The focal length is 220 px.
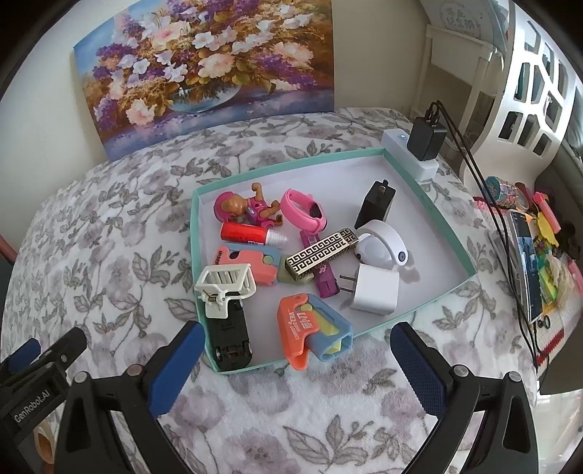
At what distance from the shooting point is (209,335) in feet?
0.606

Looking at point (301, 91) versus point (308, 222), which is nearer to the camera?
point (308, 222)

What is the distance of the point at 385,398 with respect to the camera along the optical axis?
17.0 cm

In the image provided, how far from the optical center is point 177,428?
0.155 metres

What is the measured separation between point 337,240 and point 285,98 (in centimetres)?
36.7

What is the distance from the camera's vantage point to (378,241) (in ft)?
0.746

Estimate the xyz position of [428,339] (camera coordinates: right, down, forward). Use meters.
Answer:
(0.140, 0.087, 0.195)

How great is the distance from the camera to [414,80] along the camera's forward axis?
40.1 cm

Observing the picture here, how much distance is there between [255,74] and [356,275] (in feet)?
1.425

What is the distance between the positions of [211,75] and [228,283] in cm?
43.0

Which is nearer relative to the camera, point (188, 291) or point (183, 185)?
point (188, 291)

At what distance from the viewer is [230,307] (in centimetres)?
19.5

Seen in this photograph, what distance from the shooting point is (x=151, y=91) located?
31.3 cm

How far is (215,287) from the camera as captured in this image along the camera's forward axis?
0.181 meters

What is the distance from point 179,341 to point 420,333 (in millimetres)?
220

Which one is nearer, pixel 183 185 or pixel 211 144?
pixel 183 185

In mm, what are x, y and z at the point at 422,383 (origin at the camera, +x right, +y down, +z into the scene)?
(51, 51, 69)

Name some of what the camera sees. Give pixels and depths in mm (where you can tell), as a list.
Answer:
- pink band (302,212)
- white plug (375,295): 193 mm
- flower painting (208,69)
- doll (248,208): 245 mm
- black charger (423,142): 270 mm
- red tube (248,233): 235 mm
